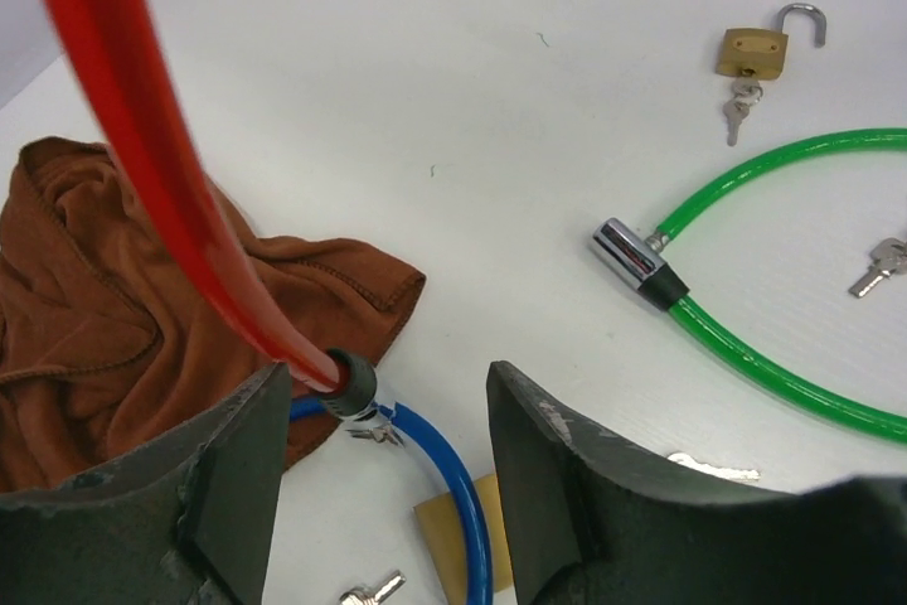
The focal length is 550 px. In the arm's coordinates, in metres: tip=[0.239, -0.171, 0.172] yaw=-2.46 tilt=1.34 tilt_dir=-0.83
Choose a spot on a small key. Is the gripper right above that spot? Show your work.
Small key: at (735, 110)
Where the gripper would land: (455, 457)
Error right in the image ≈ 0.186 m
Error up in the image ≈ 0.211 m
Image right, in the arm's axes = (cos(yaw), sin(yaw)) = (cos(-2.46), sin(-2.46)) = (-0.777, -0.630)
Image up, in the arm's axes = (-sin(yaw), cos(yaw)) = (0.630, -0.777)
Move = error right × image right + error up × image up = 0.186 × (-0.777, -0.630) + 0.211 × (0.630, -0.777) = (-0.012, -0.281) m
Goal = tip + move = (0.239, -0.171) + (-0.012, -0.281) = (0.227, -0.452) m
Length of the move = √((-0.012)² + (-0.281)²) = 0.281 m
Lined up (within 0.02 m)? 0.281 ≥ 0.02, so no
